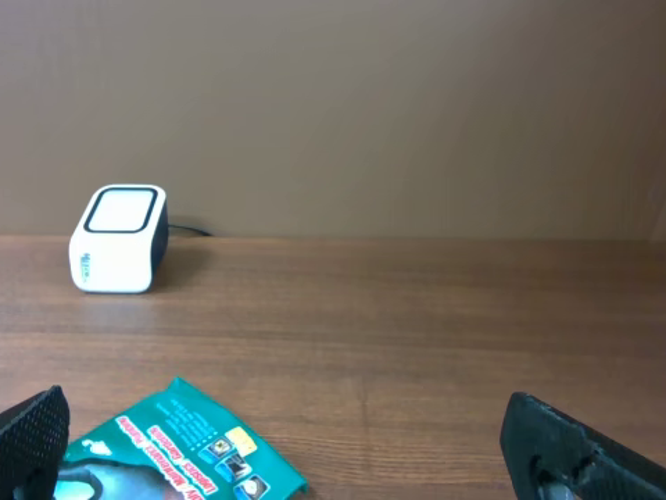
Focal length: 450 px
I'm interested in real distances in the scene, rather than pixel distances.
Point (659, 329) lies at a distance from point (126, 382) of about 50.9 cm.
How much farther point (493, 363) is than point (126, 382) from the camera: 5.8 cm.
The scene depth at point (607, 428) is 35.4 cm.
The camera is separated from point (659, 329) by 48.0 cm.
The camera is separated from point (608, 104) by 60.2 cm.
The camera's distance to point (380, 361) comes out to 40.3 cm.
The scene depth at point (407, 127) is 59.0 cm.
